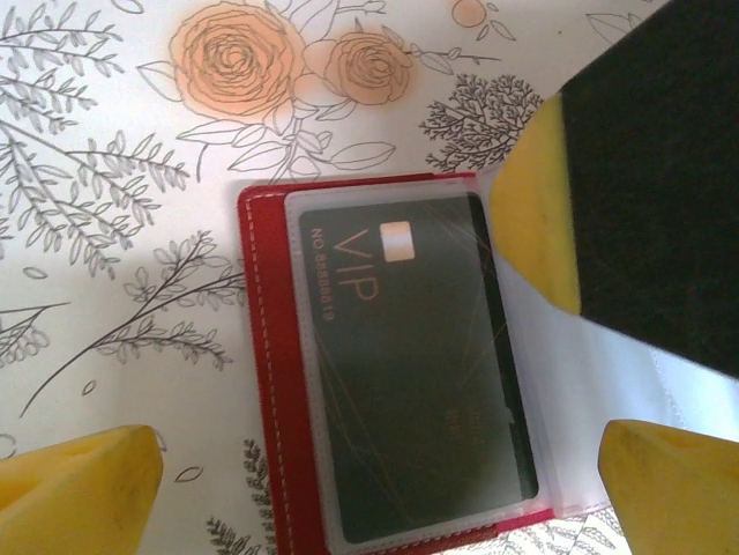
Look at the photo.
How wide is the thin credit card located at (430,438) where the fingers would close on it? 5.5 cm
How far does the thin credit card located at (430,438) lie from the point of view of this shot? 12.5 cm
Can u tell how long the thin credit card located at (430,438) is 9.1 cm
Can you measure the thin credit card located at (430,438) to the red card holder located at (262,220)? 7.8 cm
